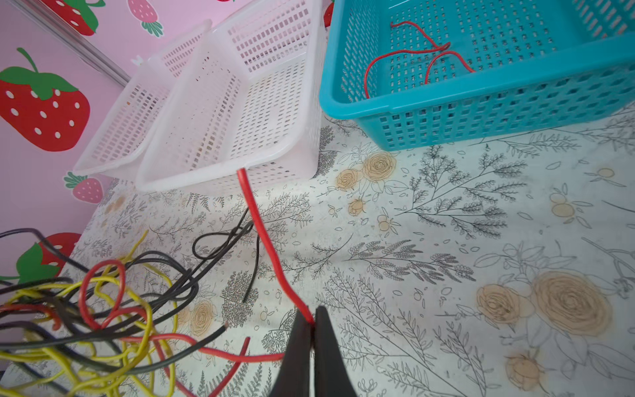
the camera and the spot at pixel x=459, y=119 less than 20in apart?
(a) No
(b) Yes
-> b
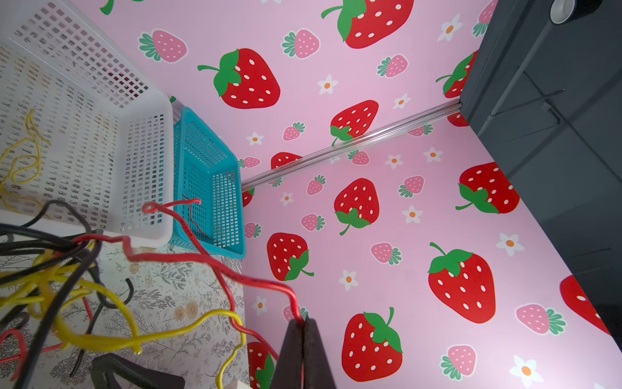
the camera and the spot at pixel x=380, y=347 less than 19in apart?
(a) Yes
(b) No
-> b
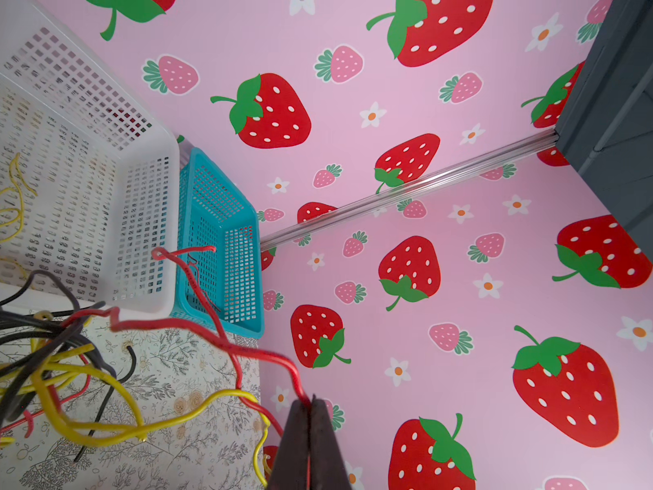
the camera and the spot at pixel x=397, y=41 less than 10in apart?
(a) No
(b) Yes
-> a
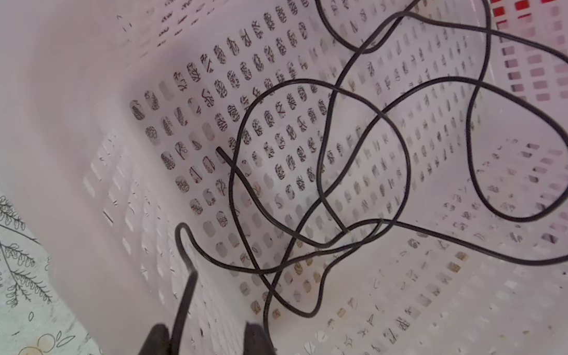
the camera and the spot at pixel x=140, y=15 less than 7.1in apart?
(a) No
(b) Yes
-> b
